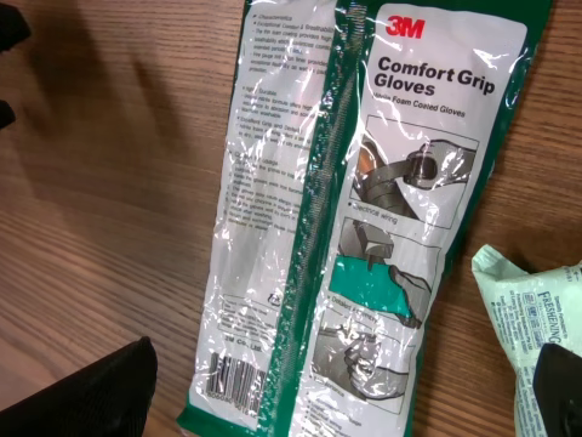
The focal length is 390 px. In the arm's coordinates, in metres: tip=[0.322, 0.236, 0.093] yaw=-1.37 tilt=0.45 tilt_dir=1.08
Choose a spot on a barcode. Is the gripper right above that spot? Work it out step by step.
Barcode: pixel (230, 391)
Where the gripper would land: (413, 271)
Offset right in the image ≈ -0.107 m
Offset up in the image ≈ -0.087 m
Image right, in the arm's axes = (cos(yaw), sin(yaw)) = (cos(-1.37), sin(-1.37)) = (0.199, -0.980)
Image up, in the arm's axes = (-sin(yaw), cos(yaw)) = (0.980, 0.199)
Move = offset right * image right + offset up * image up = -0.107 * (0.199, -0.980) + (-0.087) * (0.980, 0.199) = (-0.107, 0.088) m
Goal = tip + move = (0.322, 0.236) + (-0.107, 0.088) = (0.215, 0.324) m
Distance to move = sqrt((-0.107)^2 + 0.088^2) = 0.139 m
Lined up (within 0.02 m)? 0.139 >= 0.02, so no
